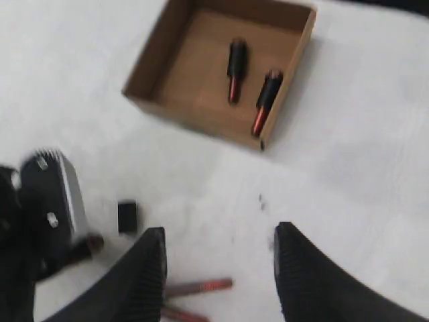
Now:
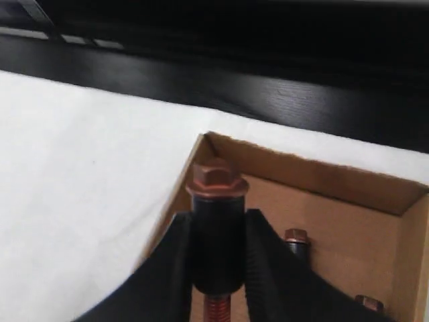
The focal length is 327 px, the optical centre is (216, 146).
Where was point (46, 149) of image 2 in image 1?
out of view
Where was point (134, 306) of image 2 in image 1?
on the gripper
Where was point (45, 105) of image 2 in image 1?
out of view
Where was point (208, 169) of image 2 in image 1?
out of view
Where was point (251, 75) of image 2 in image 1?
out of view
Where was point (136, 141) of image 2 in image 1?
out of view
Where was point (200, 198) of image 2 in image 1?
moved
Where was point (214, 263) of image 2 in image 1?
moved
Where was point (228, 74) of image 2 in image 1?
out of view
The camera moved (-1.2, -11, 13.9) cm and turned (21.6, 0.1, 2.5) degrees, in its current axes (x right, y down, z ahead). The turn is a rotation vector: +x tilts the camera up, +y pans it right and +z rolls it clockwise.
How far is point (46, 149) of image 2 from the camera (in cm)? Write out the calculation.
Same point in image 1: out of view, so can't triangulate
Estimated depth ~ 27.9 cm
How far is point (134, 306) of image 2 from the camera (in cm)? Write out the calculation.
Same point in image 1: it moves with the camera, so can't triangulate
Estimated depth ~ 7.1 cm
